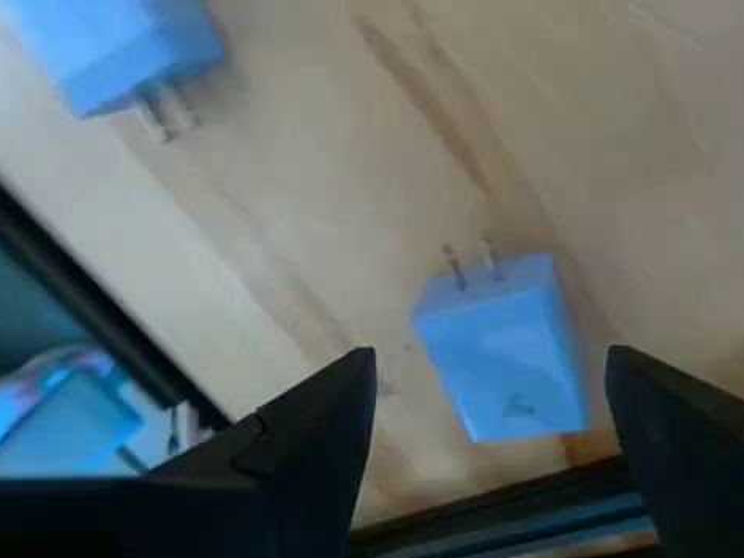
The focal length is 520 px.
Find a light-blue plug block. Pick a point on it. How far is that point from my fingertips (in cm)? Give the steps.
Where the fingertips would meet: at (499, 369), depth ≈ 10.9 cm
Light-blue plug block: at (492, 326), depth ≈ 15.4 cm
Ahead = object depth - fingertip depth = 15.4 - 10.9 = 4.5 cm
Right of the fingertips ≈ 0.2 cm
Down from the fingertips ≈ -0.5 cm
Total distance = sqrt(ahead^2 + right^2 + down^2) = sqrt(4.5^2 + 0.2^2 + (-0.5)^2) = 4.5 cm
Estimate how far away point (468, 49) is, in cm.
14.7
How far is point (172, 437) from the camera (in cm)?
24.7
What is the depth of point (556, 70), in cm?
14.4
